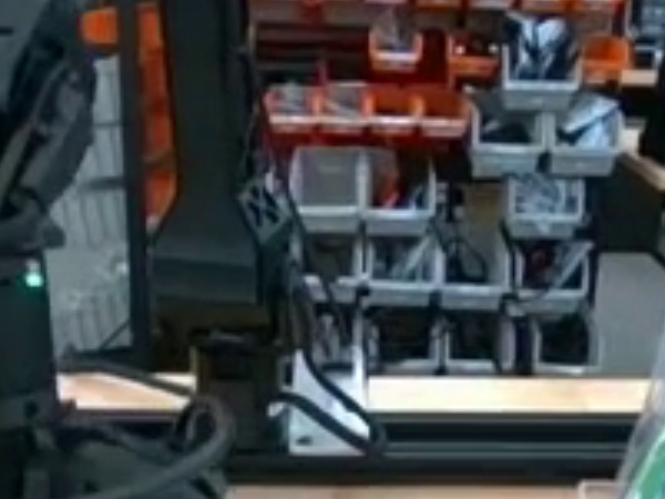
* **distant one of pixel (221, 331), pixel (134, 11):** pixel (134, 11)
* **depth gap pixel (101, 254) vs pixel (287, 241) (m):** 2.2
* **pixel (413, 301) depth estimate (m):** 2.3
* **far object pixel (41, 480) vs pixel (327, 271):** pixel (327, 271)
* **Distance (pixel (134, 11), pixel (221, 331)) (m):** 2.1
